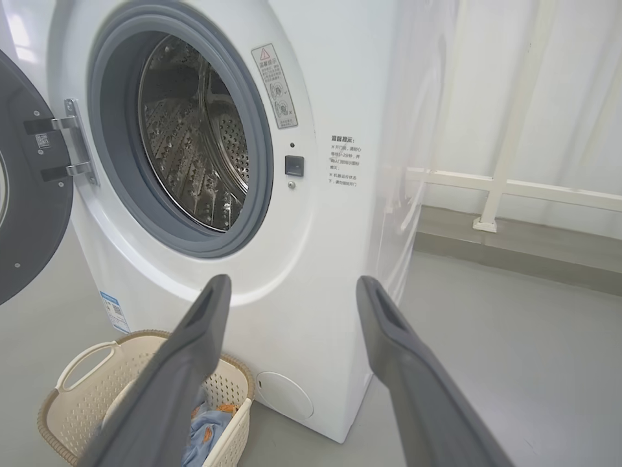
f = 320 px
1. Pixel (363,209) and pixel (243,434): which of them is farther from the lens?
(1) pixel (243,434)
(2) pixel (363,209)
1
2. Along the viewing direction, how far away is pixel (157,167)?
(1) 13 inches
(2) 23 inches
2
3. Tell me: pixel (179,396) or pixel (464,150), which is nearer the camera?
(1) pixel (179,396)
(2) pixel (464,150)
1
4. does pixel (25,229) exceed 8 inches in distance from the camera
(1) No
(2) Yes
2
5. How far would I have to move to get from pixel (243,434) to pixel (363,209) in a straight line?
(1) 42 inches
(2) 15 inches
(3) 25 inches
2
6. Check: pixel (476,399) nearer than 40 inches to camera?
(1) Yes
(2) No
1
